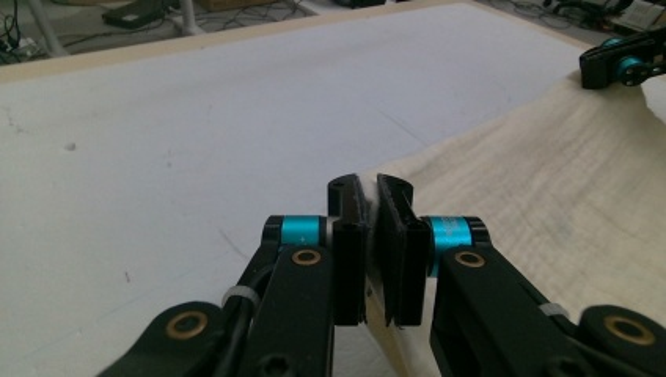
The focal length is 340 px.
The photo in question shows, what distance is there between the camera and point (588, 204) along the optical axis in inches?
7.79

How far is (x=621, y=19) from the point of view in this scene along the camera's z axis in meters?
2.608

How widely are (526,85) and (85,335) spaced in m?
0.368

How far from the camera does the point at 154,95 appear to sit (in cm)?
24.1

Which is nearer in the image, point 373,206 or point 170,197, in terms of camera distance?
point 373,206

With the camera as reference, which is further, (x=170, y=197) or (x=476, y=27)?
(x=476, y=27)

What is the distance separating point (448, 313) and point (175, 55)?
301 millimetres

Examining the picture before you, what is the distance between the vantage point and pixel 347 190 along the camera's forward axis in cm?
9.4

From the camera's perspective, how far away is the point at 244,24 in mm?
1975

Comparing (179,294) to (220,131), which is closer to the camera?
(179,294)

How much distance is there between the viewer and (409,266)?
77 mm

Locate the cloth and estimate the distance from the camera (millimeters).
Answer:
(548,181), 204 millimeters

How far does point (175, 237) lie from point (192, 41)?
230 mm

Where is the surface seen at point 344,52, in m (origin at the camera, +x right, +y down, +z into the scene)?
(0.012, -0.129, 0.324)

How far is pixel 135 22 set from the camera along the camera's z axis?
178.1cm

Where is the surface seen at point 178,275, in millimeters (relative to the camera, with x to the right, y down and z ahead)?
(-66, 38, 145)

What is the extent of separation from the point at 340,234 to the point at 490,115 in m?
0.239

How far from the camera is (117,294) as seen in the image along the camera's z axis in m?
0.136
